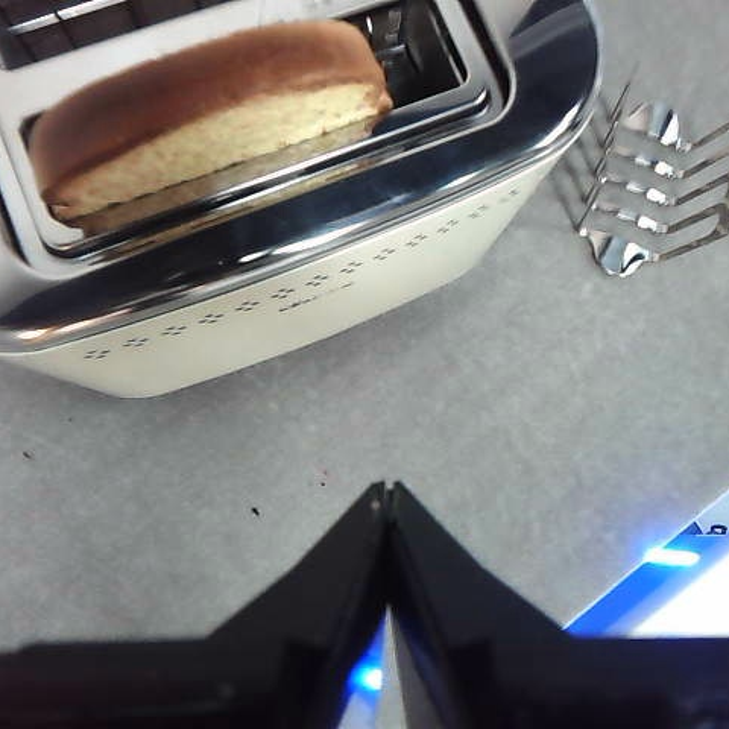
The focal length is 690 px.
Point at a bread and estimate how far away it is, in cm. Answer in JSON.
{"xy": [231, 99], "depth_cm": 17.7}
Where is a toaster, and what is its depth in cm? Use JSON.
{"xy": [319, 236], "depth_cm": 21.6}
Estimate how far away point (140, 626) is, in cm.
36.3
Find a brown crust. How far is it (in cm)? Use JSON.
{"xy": [123, 110], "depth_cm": 17.2}
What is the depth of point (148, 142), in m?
0.178
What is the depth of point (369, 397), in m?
0.391
